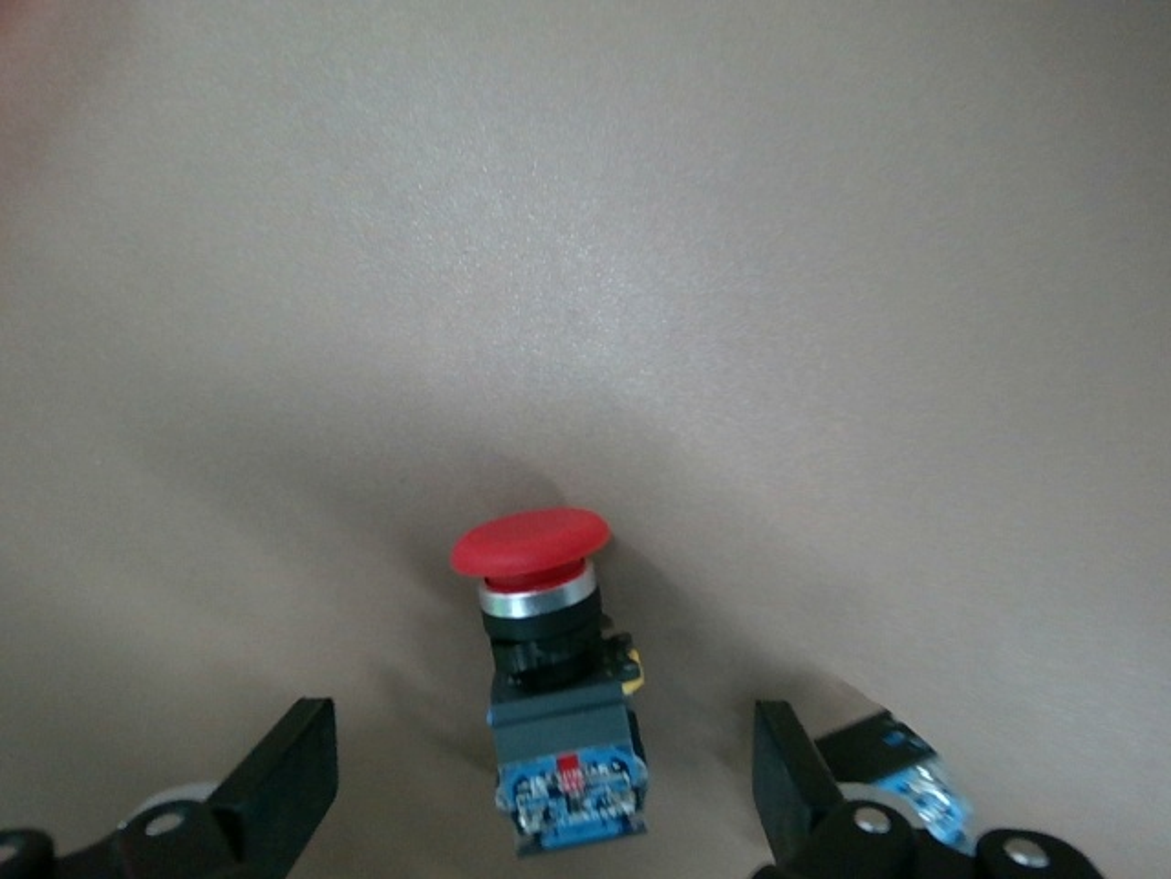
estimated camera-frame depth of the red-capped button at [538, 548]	0.169 m
